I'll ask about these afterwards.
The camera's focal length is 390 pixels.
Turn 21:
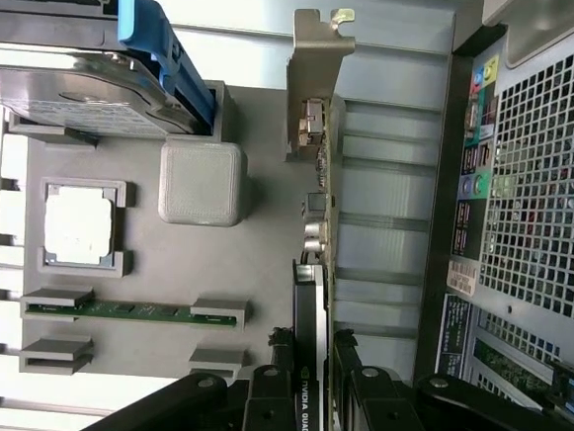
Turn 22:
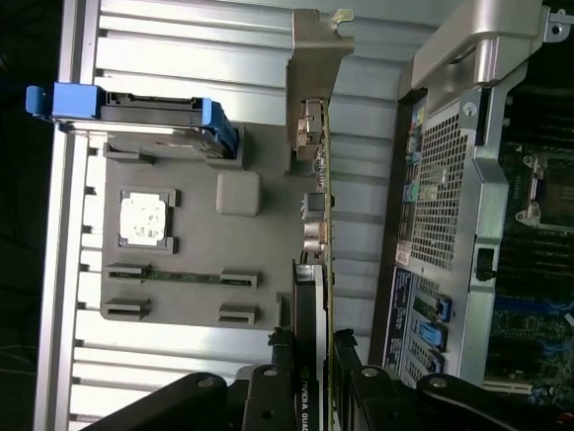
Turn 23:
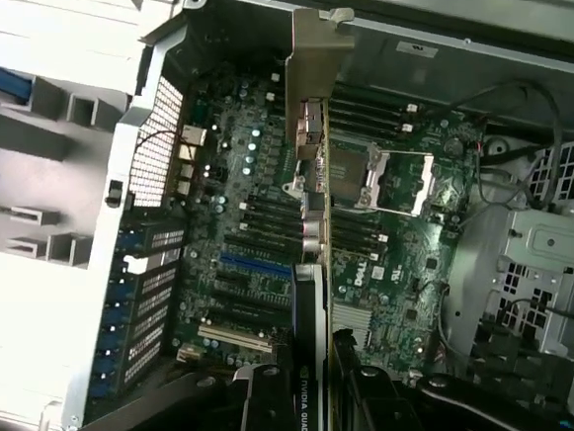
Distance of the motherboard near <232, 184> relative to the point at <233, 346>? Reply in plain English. Straight-line distance, the point at <233, 346> to the motherboard near <232, 184>: 17.9 cm.
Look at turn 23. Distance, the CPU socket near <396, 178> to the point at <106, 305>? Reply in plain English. A straight line from the CPU socket near <396, 178> to the point at <106, 305> would be 30.4 cm long.
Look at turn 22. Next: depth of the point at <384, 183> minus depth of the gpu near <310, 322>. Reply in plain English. From the viewpoint, the point at <384, 183> is farther than the gpu near <310, 322> by approximately 26.0 cm.
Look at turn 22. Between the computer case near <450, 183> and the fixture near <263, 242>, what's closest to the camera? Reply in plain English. Between the computer case near <450, 183> and the fixture near <263, 242>, the one that comes first in depth is the computer case.
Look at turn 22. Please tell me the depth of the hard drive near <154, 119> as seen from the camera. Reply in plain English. The range from the camera to the hard drive near <154, 119> is 24.8 cm.
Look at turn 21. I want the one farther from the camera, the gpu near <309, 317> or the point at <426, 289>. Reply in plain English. Of the gpu near <309, 317> and the point at <426, 289>, the one farther from the camera is the point at <426, 289>.
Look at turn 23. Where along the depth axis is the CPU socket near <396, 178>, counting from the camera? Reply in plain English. Looking through the camera, the CPU socket near <396, 178> is about 41.6 cm away.
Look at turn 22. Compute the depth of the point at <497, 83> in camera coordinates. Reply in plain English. The distance from the camera to the point at <497, 83> comes out to 24.3 cm.
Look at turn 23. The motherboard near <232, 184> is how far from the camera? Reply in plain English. The depth of the motherboard near <232, 184> is 42.5 cm.
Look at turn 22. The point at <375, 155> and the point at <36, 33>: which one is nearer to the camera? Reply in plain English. Between the point at <36, 33> and the point at <375, 155>, the nearer to the camera turns out to be the point at <375, 155>.
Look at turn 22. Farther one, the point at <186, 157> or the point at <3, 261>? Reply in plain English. For the point at <186, 157> versus the point at <3, 261>, the deeper object is the point at <3, 261>.
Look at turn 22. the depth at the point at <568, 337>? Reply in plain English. The photo places the point at <568, 337> at a depth of 38.8 cm.
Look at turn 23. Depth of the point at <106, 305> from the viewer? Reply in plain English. The depth at the point at <106, 305> is 30.6 cm.
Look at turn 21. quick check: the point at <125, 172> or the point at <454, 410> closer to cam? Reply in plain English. Of the point at <125, 172> and the point at <454, 410>, the lower depth value goes to the point at <454, 410>.
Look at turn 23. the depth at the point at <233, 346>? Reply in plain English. Looking through the camera, the point at <233, 346> is about 42.6 cm away.
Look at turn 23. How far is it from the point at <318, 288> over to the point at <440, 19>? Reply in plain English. A string stretched from the point at <318, 288> to the point at <440, 19> would measure 22.0 cm.
